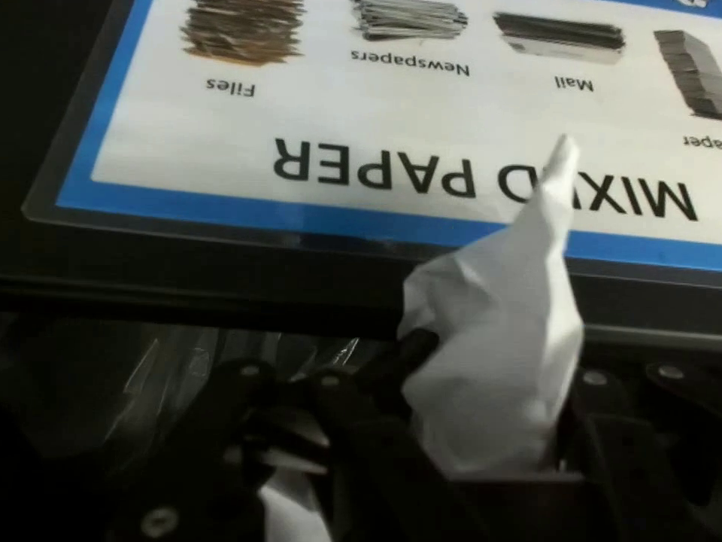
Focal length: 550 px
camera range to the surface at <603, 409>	11.8 cm.
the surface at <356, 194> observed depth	17.5 cm.
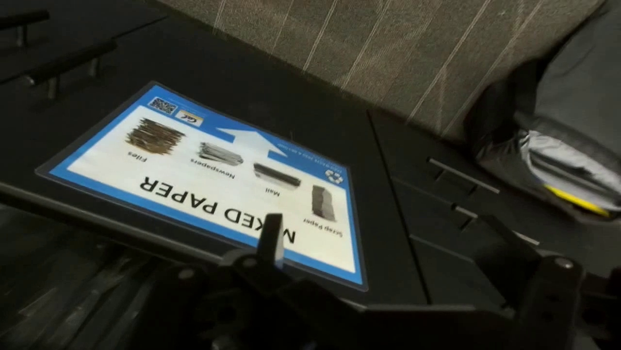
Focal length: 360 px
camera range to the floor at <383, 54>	86.1 cm.
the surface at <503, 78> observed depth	89.2 cm.
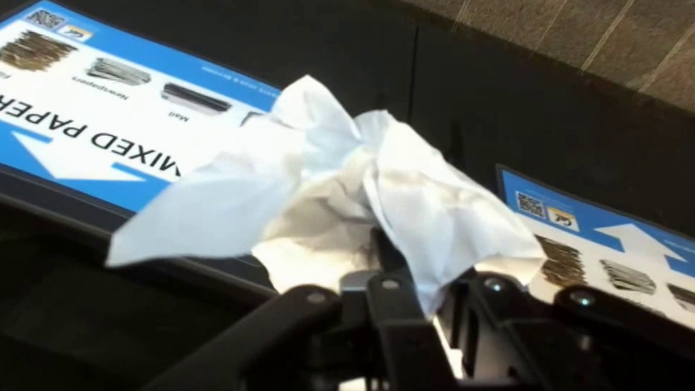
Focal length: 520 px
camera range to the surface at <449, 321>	14.4 cm.
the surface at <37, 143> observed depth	34.0 cm.
